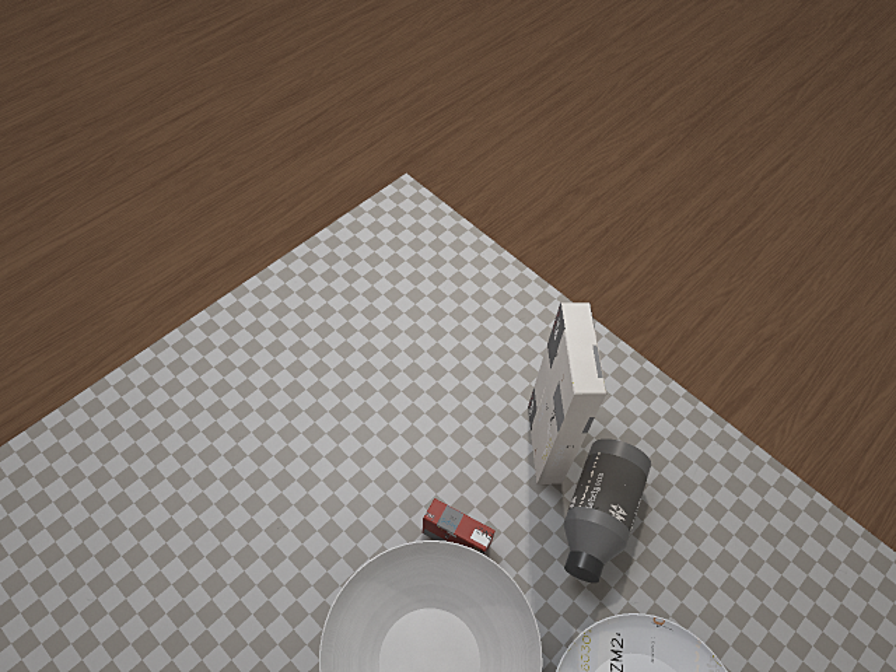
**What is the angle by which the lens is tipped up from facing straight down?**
Approximately 33 deg

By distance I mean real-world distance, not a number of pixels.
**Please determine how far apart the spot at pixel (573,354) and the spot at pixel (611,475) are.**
Approximately 14 cm

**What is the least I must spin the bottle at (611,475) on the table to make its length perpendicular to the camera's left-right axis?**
Approximately 19 deg

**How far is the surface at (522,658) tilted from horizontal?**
Approximately 50 deg

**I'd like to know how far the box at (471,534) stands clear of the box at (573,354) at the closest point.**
Approximately 7 cm

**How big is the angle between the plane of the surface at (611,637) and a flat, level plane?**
Approximately 31 deg

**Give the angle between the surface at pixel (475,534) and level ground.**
Approximately 1 deg

